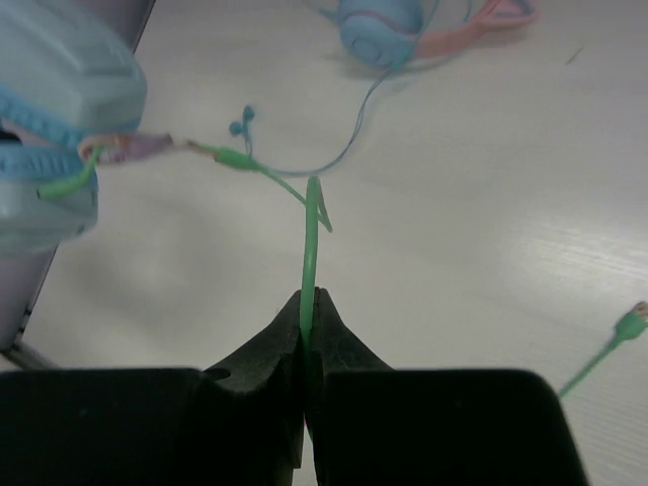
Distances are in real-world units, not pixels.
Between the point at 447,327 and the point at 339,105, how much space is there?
0.275 meters

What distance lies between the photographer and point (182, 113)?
0.576m

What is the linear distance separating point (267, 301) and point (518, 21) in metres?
0.376

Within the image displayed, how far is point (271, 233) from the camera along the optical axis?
464mm

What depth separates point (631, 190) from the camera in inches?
12.74

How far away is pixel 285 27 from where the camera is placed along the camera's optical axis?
0.529 m

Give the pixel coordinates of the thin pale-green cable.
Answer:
[309,243]

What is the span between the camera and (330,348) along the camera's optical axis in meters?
0.089

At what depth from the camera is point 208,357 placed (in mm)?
464

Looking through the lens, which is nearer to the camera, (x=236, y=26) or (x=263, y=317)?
(x=263, y=317)

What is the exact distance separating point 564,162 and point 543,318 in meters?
0.139

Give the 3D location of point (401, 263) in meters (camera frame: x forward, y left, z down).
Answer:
(0.392, -0.074, 0.017)

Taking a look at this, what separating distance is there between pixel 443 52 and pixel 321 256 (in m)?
0.246

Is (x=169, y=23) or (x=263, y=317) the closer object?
(x=263, y=317)

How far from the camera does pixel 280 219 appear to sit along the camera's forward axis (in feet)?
1.522

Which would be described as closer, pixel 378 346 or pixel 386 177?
pixel 378 346

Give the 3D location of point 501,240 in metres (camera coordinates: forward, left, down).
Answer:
(0.358, -0.158, -0.005)

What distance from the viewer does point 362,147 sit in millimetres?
439
